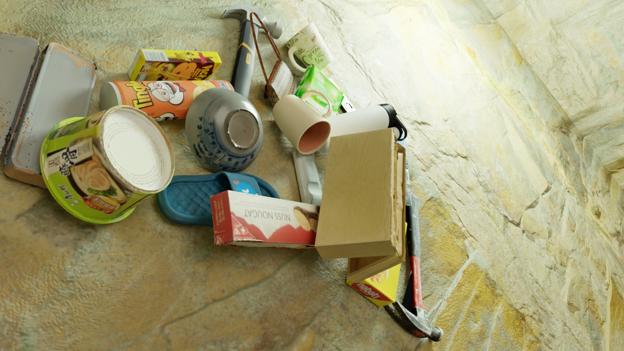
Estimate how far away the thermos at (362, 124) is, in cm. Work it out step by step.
Edges: (328, 119), (401, 122)
Real size across the line of sight: about 16.1 cm
Size in pixels = sqrt((401 - 328)^2 + (122 - 119)^2) = 73 px
Focal length: about 450 px
Distance = focal length * real size / size in pixels = 450 * 16.1 / 73 = 99.2 cm
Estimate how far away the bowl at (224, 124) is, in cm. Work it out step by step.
Edges: (224, 88), (224, 171)
Real size across the line of sight: about 13.8 cm
Size in pixels = 171 - 88 = 83 px
Distance = focal length * real size / size in pixels = 450 * 13.8 / 83 = 74.8 cm
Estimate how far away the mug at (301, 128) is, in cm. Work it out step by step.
Edges: (278, 100), (323, 145)
Real size across the line of sight: about 12.4 cm
Size in pixels = sqrt((323 - 278)^2 + (145 - 100)^2) = 64 px
Distance = focal length * real size / size in pixels = 450 * 12.4 / 64 = 87.2 cm
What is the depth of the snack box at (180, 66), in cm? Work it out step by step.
Edges: (131, 64), (220, 64)
Real size across the line of sight: about 15.2 cm
Size in pixels = 220 - 131 = 89 px
Distance = focal length * real size / size in pixels = 450 * 15.2 / 89 = 76.9 cm
